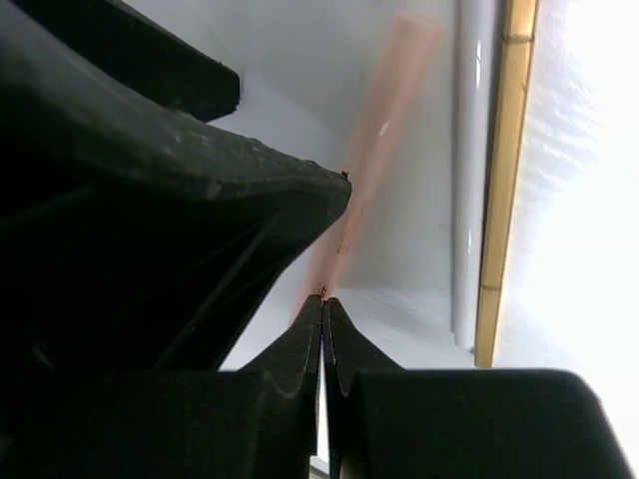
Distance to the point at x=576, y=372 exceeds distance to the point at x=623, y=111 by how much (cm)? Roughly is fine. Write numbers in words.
Five centimetres.

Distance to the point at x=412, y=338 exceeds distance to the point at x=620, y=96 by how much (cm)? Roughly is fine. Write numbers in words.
Seven centimetres.

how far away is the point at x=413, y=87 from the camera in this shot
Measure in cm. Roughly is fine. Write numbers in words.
Eleven centimetres.

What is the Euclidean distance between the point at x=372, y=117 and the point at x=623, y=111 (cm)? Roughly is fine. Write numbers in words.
Six centimetres.

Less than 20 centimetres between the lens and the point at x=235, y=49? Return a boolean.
True

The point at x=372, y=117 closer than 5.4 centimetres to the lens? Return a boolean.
False

